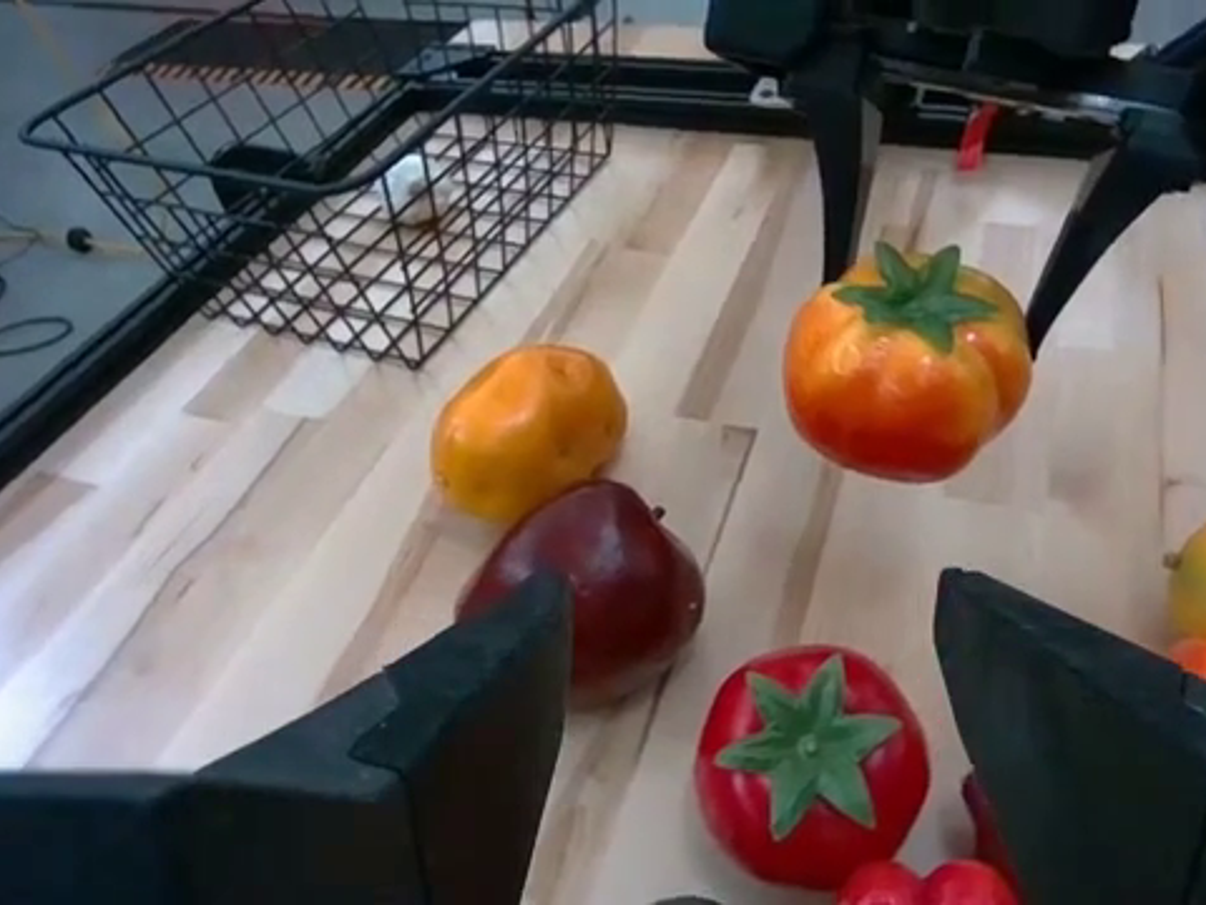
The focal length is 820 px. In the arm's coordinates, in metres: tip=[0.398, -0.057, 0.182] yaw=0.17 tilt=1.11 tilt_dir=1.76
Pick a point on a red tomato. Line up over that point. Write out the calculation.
Red tomato: at (812, 778)
Going straight down, the gripper lands: below the image
Error right in the image: about 0.018 m
Error up in the image: about 0.027 m
Image right, in the arm's axes = (cos(yaw), sin(yaw)) = (cos(0.17), sin(0.17)) = (0.986, 0.169)
Image up, in the arm's axes = (-sin(yaw), cos(yaw)) = (-0.169, 0.986)
Move = error right * image right + error up * image up = 0.018 * (0.986, 0.169) + 0.027 * (-0.169, 0.986) = (0.013, 0.030) m
Goal = tip + move = (0.398, -0.057) + (0.013, 0.030) = (0.411, -0.027) m
Distance to move = sqrt(0.013^2 + 0.030^2) = 0.033 m
Lined up before the move (within 0.02 m)? 0.033 >= 0.02, so no
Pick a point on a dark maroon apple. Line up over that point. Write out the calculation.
Dark maroon apple: at (594, 536)
Going straight down, the gripper lands: below the image
Error right in the image: about -0.045 m
Error up in the image: about 0.104 m
Image right, in the arm's axes = (cos(yaw), sin(yaw)) = (cos(0.17), sin(0.17)) = (0.986, 0.169)
Image up, in the arm's axes = (-sin(yaw), cos(yaw)) = (-0.169, 0.986)
Move = error right * image right + error up * image up = -0.045 * (0.986, 0.169) + 0.104 * (-0.169, 0.986) = (-0.062, 0.095) m
Goal = tip + move = (0.398, -0.057) + (-0.062, 0.095) = (0.336, 0.038) m
Distance to move = sqrt((-0.062)^2 + 0.095^2) = 0.113 m
Lined up before the move (within 0.02 m)? 0.113 >= 0.02, so no
